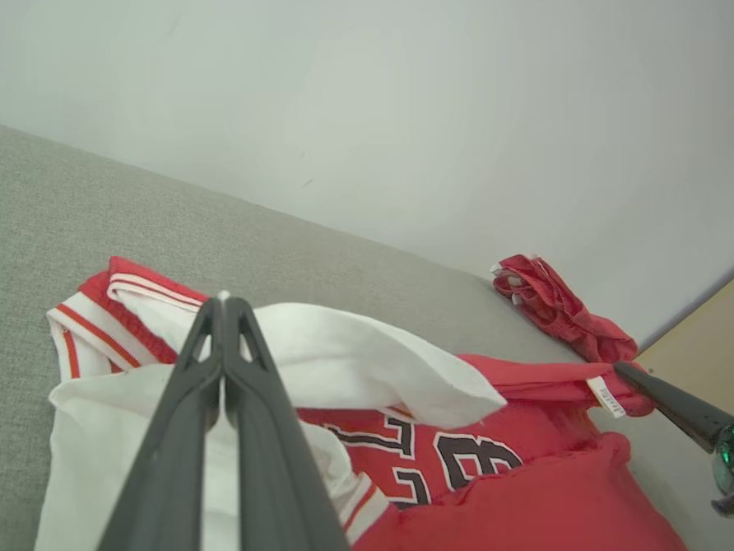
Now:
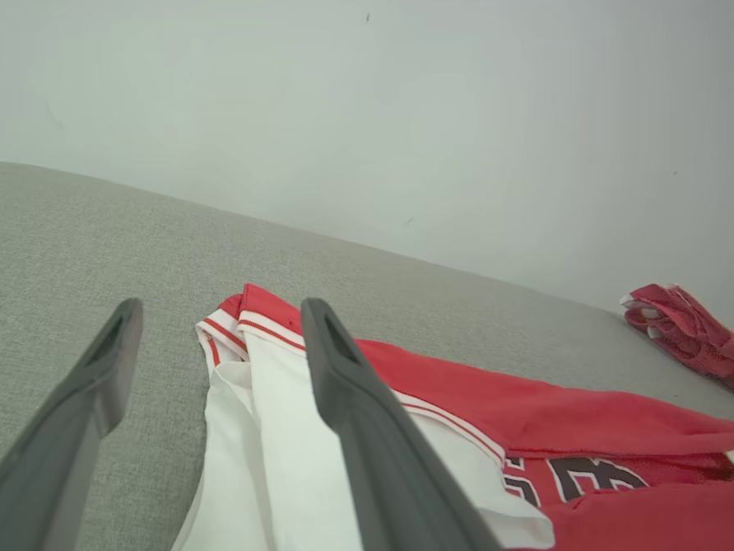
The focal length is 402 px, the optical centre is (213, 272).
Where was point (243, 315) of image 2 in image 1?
[113, 298]
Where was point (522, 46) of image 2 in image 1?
[427, 8]
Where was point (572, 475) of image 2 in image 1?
[457, 459]
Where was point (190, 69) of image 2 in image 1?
out of view
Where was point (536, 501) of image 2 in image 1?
[425, 495]
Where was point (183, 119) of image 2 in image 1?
[60, 43]
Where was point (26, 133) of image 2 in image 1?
out of view
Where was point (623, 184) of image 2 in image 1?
[498, 158]
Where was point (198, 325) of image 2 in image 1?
[50, 314]
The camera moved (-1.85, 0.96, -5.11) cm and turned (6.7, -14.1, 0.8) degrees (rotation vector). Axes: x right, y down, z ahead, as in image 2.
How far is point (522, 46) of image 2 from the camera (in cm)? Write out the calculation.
In image 1: (427, 8)
Lens distortion: too large to triangulate
Depth ≈ 49.7 cm
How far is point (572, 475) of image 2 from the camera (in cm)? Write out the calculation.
In image 1: (457, 459)
Lens distortion: too large to triangulate
Depth ≈ 21.9 cm
